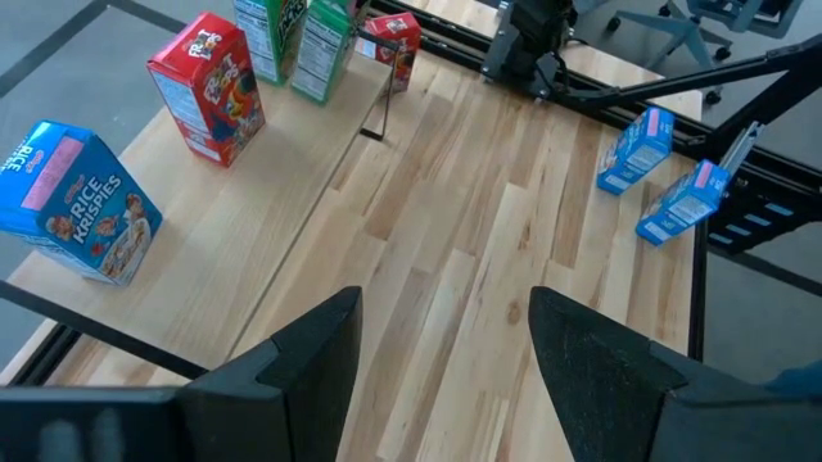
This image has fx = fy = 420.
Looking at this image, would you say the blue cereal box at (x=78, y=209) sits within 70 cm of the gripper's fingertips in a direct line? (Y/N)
Y.
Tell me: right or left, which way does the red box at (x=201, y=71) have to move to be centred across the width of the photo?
Right.
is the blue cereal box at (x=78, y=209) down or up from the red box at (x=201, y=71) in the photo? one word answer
Down.
